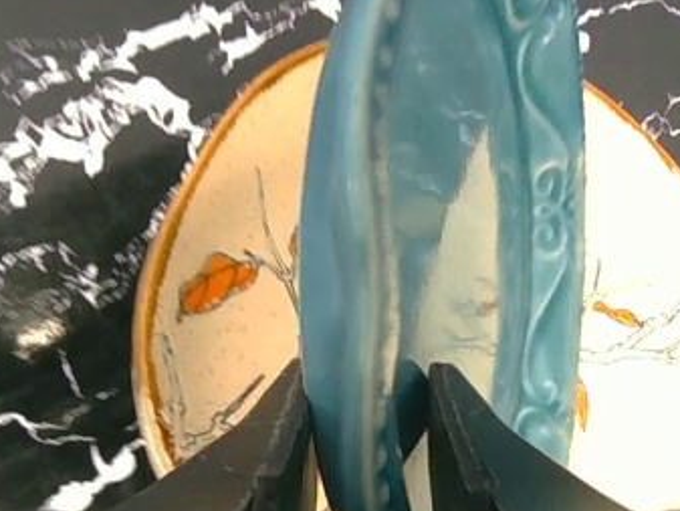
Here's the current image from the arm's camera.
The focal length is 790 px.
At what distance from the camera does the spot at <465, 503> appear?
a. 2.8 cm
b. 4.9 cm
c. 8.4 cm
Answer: c
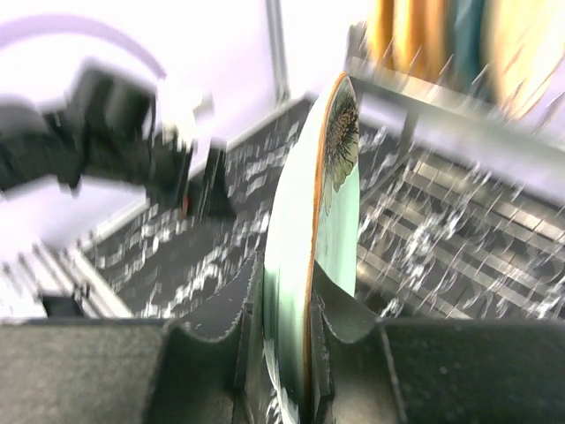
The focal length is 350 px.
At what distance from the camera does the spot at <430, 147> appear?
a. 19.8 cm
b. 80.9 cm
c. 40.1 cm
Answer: b
